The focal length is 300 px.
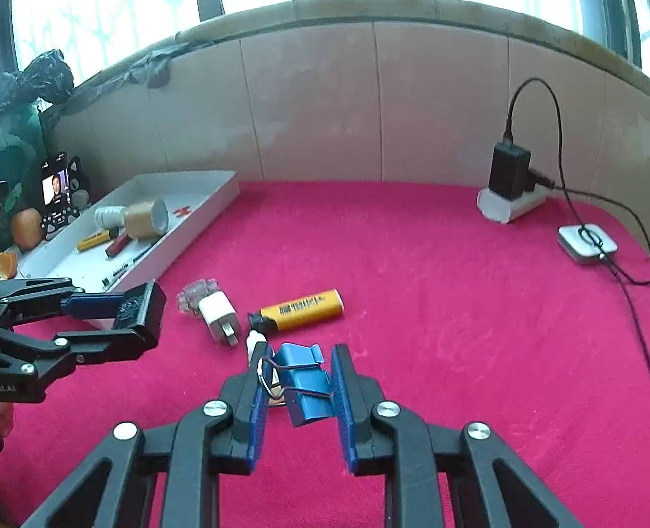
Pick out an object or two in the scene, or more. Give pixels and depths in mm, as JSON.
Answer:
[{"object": "blue binder clip", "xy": [307, 383], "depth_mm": 108}]

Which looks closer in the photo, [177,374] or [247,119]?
[177,374]

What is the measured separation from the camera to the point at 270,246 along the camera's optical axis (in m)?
0.342

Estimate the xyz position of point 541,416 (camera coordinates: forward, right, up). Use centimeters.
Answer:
(15.6, 15.9, -10.6)

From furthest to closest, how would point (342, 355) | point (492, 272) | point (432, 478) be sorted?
point (492, 272), point (342, 355), point (432, 478)

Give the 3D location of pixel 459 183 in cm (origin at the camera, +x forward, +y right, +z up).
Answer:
(43.3, 21.3, 12.6)

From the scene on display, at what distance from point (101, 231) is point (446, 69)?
604 millimetres

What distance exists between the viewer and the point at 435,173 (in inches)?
17.05

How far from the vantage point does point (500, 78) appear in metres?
0.319

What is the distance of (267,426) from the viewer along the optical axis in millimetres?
180

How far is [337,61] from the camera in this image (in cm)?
35.7

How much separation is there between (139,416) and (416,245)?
0.313 metres

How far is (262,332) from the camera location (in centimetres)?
23.9

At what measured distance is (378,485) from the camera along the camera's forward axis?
0.143 meters

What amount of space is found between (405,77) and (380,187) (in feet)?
0.562

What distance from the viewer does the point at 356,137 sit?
1.389 ft

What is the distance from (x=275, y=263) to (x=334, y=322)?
10.3 centimetres

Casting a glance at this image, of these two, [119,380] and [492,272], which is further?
[492,272]
